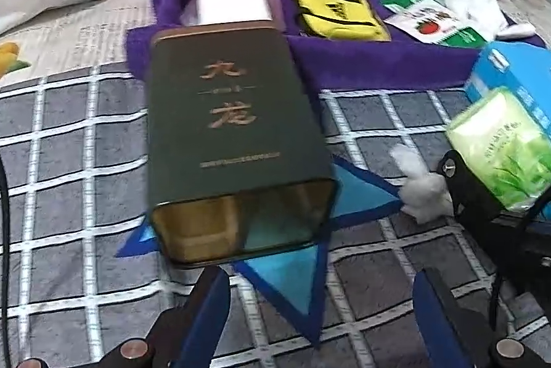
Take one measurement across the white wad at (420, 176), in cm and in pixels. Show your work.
Real span: about 4.3 cm
Endpoints: (415, 151), (430, 222)
Span in the image = sqrt((430 - 415)^2 + (222 - 151)^2) = 73 px
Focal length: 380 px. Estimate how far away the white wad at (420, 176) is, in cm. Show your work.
Distance from the camera = focal length * real span / span in the image = 380 * 4.3 / 73 = 22.4 cm
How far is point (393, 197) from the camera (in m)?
0.223
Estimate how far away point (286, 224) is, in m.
0.173
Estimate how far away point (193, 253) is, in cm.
17.1
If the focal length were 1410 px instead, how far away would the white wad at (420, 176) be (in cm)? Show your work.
Distance from the camera = focal length * real span / span in the image = 1410 * 4.3 / 73 = 83.1 cm
